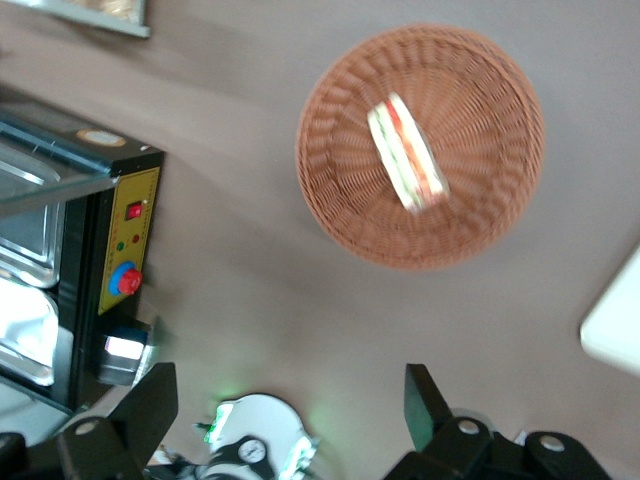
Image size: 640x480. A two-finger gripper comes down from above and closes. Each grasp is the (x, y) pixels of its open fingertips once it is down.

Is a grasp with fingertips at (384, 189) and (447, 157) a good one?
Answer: Yes

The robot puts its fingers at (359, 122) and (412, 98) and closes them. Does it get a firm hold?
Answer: No

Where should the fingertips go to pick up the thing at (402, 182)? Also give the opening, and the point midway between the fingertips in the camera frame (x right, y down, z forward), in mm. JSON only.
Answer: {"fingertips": [[376, 165], [432, 134]], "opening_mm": 73, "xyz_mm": [94, -110, 451]}

